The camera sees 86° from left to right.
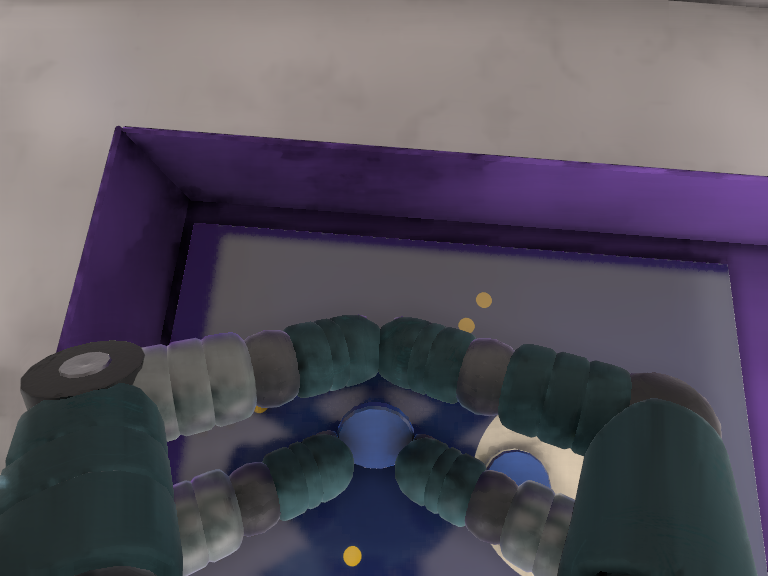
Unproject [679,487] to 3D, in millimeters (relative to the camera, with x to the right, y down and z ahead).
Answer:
(36, 24, 50)

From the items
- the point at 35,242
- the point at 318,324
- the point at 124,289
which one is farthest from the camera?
the point at 35,242

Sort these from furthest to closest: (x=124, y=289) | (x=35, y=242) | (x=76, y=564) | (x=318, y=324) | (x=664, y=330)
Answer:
(x=35, y=242) → (x=664, y=330) → (x=124, y=289) → (x=318, y=324) → (x=76, y=564)

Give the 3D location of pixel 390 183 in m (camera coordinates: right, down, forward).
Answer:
(0.002, -0.034, 0.134)

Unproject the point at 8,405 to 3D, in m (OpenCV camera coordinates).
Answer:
(-0.173, 0.054, 0.190)

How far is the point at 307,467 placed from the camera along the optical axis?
0.10 m

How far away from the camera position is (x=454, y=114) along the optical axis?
23.1 cm

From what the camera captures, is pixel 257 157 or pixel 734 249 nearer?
pixel 257 157

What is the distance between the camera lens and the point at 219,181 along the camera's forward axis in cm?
14.2

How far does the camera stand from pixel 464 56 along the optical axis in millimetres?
240

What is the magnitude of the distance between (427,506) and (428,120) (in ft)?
0.64

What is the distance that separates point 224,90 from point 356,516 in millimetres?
224

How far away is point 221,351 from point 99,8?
0.28 meters

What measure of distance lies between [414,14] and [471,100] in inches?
2.63

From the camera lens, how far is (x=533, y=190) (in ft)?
0.43

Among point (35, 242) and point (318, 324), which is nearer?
point (318, 324)

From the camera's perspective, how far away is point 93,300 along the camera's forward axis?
11.1 centimetres

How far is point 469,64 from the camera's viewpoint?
0.784 feet

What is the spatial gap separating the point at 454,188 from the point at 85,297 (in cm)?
11.0

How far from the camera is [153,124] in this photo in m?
0.23

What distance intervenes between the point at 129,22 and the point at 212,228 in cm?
18.1

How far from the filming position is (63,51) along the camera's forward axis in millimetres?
236

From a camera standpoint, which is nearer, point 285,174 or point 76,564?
point 76,564
